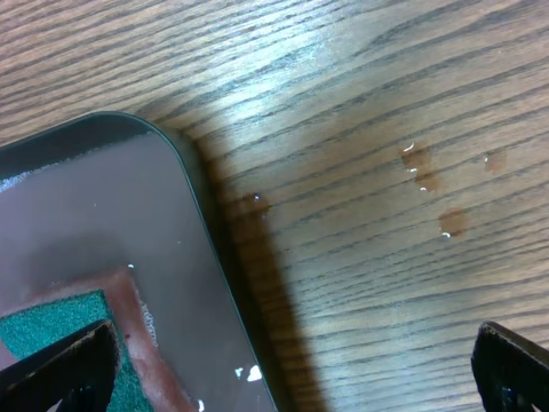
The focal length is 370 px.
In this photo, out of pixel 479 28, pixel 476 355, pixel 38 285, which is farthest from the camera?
pixel 38 285

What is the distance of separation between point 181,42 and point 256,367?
0.517 feet

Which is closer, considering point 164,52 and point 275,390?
point 164,52

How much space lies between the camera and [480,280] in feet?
0.550

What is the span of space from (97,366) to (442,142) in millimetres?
146

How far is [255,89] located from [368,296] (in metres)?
0.108

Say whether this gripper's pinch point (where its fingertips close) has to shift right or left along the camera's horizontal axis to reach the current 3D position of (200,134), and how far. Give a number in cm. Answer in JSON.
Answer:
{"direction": "left", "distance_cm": 3.7}

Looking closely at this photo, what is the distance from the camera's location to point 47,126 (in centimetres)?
17.2

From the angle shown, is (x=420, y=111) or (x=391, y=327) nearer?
(x=420, y=111)

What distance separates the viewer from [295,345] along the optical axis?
186 mm

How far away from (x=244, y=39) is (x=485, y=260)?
145 mm

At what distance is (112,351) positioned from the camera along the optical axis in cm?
9.7

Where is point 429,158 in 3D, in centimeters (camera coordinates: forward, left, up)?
(15.7, -6.7, 2.0)

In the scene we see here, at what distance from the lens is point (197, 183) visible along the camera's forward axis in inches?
5.90

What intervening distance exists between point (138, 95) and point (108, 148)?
27mm

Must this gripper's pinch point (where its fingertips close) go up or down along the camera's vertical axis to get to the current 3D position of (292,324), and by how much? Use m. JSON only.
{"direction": "down", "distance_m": 0.024}

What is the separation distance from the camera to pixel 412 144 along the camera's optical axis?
6.15 inches

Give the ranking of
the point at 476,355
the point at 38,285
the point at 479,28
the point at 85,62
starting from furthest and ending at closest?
the point at 38,285 > the point at 85,62 > the point at 479,28 > the point at 476,355

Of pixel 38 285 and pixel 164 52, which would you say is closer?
pixel 164 52

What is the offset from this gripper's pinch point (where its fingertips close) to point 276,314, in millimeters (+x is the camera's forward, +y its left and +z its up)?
(89, 4, -19)

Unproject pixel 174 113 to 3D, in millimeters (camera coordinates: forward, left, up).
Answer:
(164, 43, 40)

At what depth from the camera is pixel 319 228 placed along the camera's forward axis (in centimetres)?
17.0

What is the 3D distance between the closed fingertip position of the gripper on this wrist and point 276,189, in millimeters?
84

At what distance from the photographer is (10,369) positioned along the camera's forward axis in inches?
2.75

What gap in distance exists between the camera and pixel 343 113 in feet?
0.513

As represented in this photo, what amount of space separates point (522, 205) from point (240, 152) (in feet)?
0.415

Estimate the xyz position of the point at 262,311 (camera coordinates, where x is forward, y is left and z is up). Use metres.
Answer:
(0.184, 0.006, -0.052)
